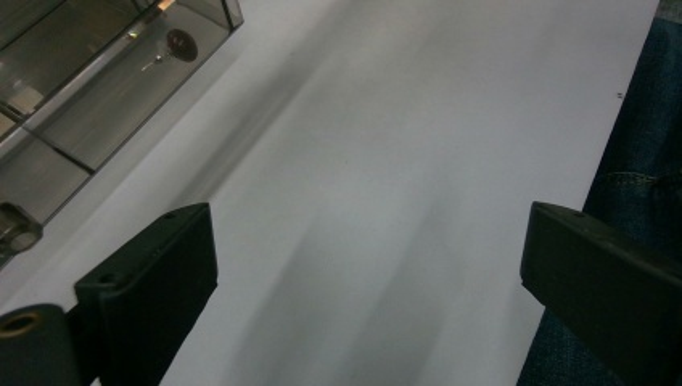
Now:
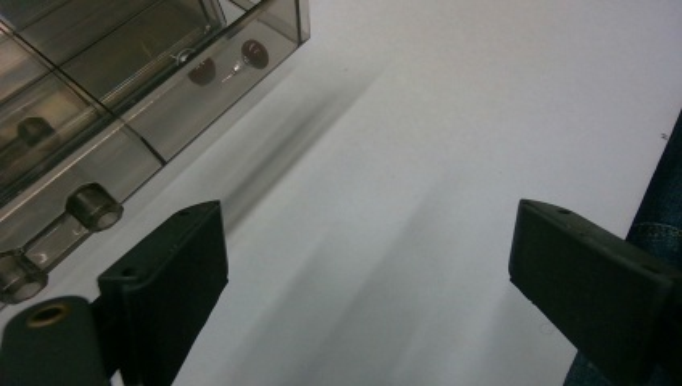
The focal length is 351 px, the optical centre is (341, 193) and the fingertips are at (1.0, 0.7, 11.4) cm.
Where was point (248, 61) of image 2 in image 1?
[172, 54]
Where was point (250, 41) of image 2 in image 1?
[174, 30]
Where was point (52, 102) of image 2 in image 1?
out of view
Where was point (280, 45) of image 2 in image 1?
[209, 33]
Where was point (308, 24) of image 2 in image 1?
[237, 7]
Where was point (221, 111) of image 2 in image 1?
[152, 109]
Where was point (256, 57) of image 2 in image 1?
[182, 48]
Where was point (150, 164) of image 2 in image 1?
[74, 175]
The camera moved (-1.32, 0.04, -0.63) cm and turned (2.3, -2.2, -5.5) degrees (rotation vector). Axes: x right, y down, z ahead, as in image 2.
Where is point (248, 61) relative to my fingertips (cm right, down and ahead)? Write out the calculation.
In image 1: (172, 54)
Lens distortion: small
With the camera's turn undone = (172, 54) rotated by (-2.3, 2.2, 5.5) degrees = (204, 58)
Disparity in x = 204 - 248 = -44 px
Pixels from centre = 204 - 341 = -137 px
Depth = (focal length × move right - pixels from centre × move ahead) / disparity = (351 × (-1.32) - (-137) × (-0.63)) / (-44) = (-463.32 - 86.31) / (-44) = -549.63 / (-44) = 12.5 cm
Right of the camera = (x - centre x) × depth / focal length = (248 - 341) × 12.5 / 351 = -3.3 cm
Down from the camera = (y - centre y) × depth / focal length = (61 - 193) × 12.5 / 351 = -4.7 cm
Offset = (right, down, depth) - fingertips = (-3.3, -4.7, 12.5) - (1.0, 0.7, 11.4) = (-4.3, -5.4, 1.1) cm
If I closed now, would that point be between the fingertips? no
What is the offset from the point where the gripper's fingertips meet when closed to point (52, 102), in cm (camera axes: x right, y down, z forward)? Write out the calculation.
In image 1: out of view, so can't triangulate
Estimated depth ≈ 14.5 cm
Right of the camera ≈ -12.1 cm
Down from the camera ≈ -3.8 cm
Offset = (right, down, depth) - fingertips = (-12.1, -3.8, 14.5) - (1.0, 0.7, 11.4) = (-13.1, -4.5, 3.1) cm
If I closed now, would that point be between the fingertips? no
